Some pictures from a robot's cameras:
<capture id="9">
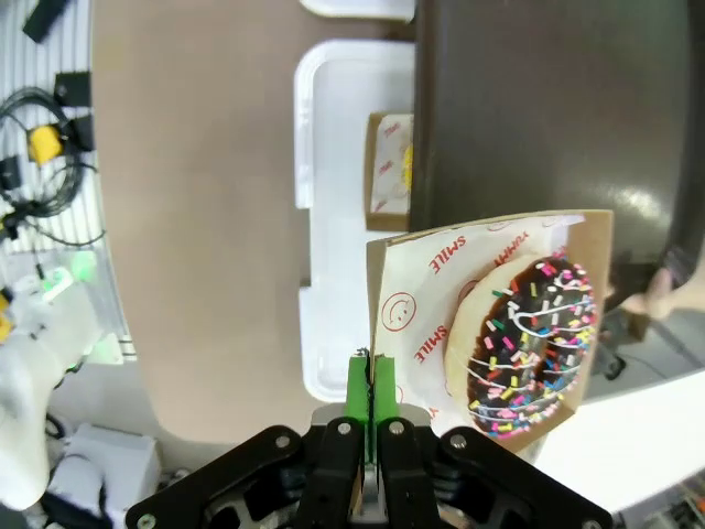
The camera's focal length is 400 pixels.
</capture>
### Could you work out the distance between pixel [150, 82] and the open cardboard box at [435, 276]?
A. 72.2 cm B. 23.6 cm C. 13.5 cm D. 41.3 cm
D. 41.3 cm

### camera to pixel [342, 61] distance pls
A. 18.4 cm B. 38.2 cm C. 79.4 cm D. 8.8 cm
B. 38.2 cm

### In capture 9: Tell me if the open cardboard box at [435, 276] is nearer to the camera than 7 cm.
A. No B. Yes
A. No

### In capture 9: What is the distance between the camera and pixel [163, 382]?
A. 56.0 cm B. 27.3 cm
A. 56.0 cm

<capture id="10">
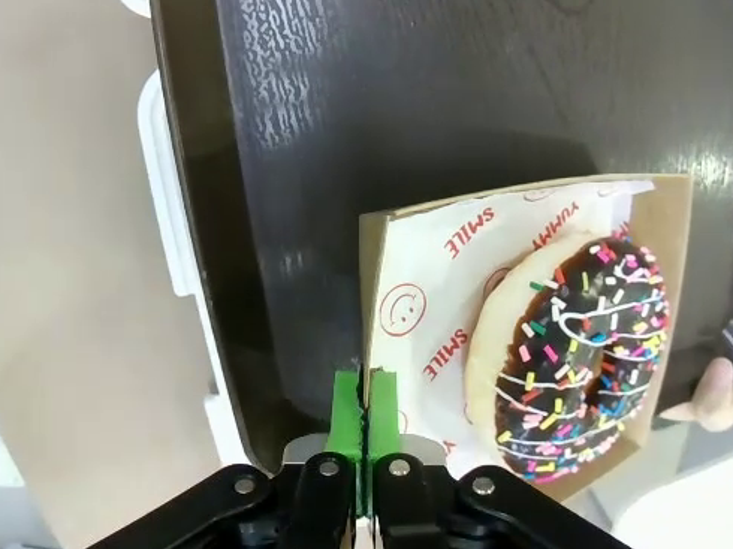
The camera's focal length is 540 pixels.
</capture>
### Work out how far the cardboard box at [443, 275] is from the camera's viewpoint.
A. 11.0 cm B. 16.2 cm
B. 16.2 cm

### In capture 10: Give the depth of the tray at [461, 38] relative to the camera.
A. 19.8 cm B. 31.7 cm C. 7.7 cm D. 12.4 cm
A. 19.8 cm

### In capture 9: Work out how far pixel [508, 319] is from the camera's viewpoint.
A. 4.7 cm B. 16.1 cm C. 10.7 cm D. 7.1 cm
B. 16.1 cm

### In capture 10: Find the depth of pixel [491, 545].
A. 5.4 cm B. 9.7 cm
B. 9.7 cm

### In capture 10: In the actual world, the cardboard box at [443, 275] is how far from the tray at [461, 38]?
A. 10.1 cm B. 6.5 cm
A. 10.1 cm

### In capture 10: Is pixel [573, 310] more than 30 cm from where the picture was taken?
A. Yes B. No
B. No

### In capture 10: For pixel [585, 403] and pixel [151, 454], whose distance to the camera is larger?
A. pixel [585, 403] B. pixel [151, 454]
B. pixel [151, 454]

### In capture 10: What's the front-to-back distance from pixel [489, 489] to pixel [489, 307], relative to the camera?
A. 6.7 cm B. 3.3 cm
A. 6.7 cm

